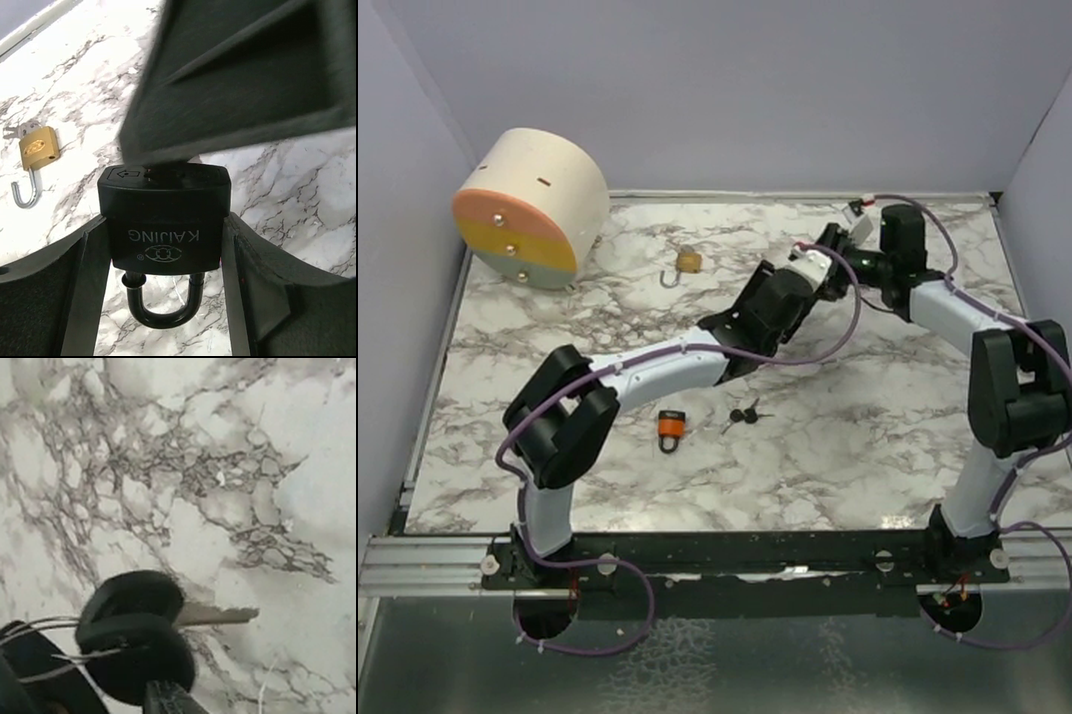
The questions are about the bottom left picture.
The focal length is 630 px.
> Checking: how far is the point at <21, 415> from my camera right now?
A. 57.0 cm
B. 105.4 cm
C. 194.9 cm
A.
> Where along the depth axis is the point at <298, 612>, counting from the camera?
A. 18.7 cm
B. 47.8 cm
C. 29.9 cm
C.
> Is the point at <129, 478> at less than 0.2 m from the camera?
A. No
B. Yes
A.
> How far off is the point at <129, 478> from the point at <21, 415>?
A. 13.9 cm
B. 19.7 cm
B.
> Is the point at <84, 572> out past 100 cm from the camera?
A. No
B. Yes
A.
